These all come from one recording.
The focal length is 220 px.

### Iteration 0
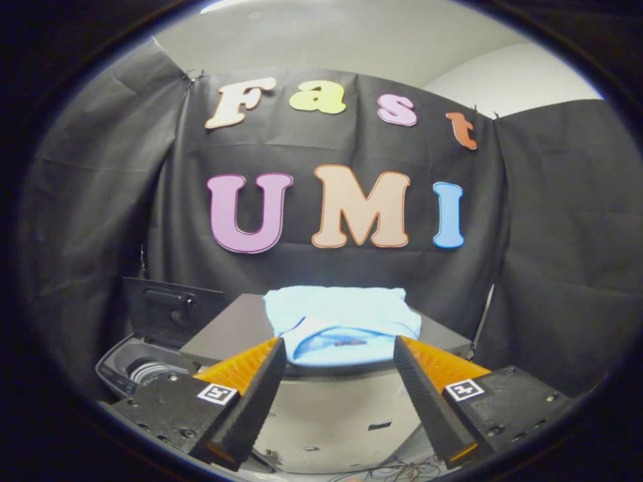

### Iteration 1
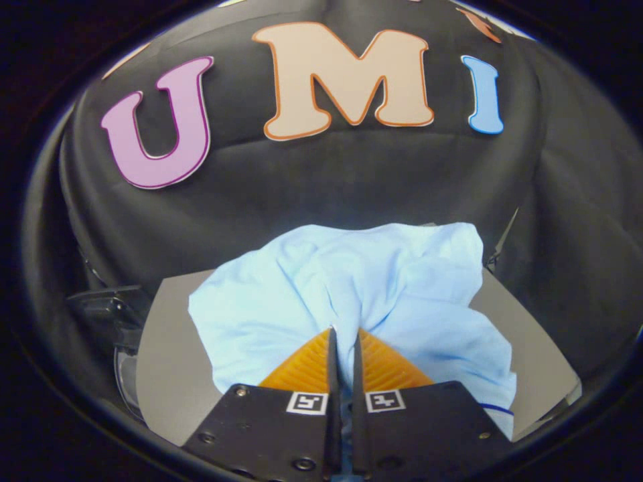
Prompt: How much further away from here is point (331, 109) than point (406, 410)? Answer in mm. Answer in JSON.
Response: {"estimate_mm": 288}

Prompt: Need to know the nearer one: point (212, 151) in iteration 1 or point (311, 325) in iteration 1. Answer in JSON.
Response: {"estimate": "point (311, 325) in iteration 1"}

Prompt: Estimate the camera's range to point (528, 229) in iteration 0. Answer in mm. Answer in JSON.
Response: {"estimate_mm": 709}

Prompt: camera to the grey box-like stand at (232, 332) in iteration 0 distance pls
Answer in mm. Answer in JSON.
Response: {"estimate_mm": 290}

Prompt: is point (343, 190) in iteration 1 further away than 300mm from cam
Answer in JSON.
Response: {"estimate": true}

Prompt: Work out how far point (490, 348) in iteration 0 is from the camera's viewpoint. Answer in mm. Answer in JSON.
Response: {"estimate_mm": 776}

